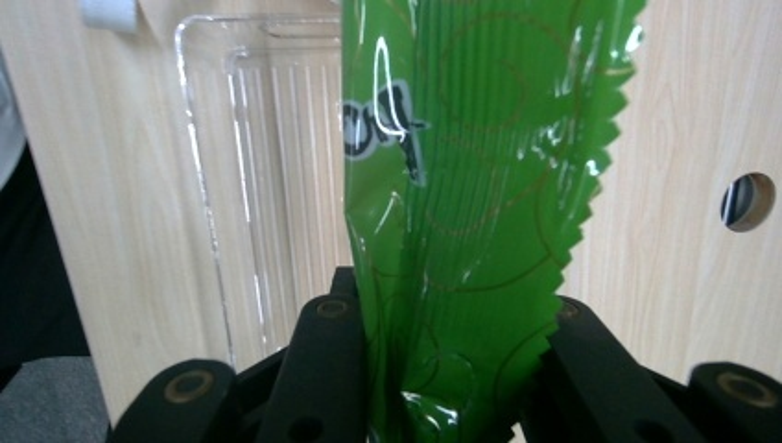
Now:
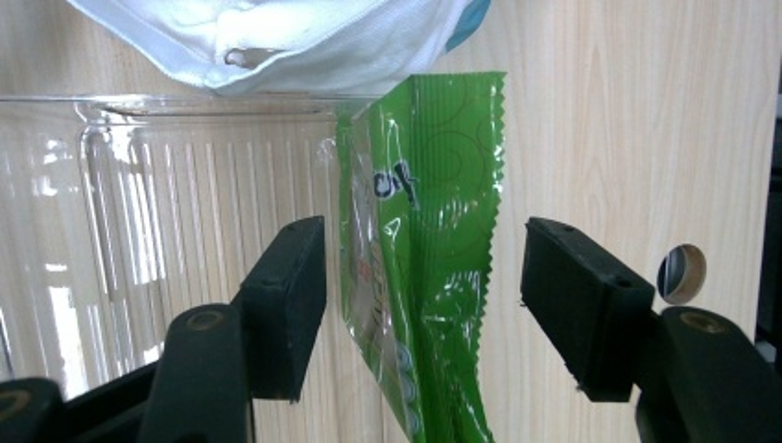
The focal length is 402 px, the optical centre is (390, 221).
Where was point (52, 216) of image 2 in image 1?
[206, 126]
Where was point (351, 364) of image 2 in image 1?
hidden
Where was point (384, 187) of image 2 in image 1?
moved
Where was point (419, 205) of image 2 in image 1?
moved
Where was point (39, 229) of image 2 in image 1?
[197, 136]
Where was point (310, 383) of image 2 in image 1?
hidden
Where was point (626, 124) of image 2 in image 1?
[702, 50]
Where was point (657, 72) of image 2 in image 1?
out of view
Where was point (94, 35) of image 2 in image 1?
out of view
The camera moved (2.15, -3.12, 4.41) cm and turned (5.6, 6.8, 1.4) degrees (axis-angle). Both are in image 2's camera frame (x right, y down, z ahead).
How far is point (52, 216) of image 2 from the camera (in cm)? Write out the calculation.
Same point in image 1: (206, 126)
Lens distortion: small
With the camera's turn undone = (206, 126) rotated by (-5.6, -6.8, -1.4) degrees = (147, 167)
Shift in x = 147 - 52 = 95 px
Pixels from centre = 147 - 390 = -243 px
Depth = (focal length * move right - pixels from centre * move ahead) / shift = (402 * 2.15 - (-243) * 4.41) / 95 = (864.3 - (-1071.63)) / 95 = 1935.93 / 95 = 20.4 cm
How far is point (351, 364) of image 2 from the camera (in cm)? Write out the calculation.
Same point in image 1: hidden, so can't triangulate
Depth ≈ 25.3 cm
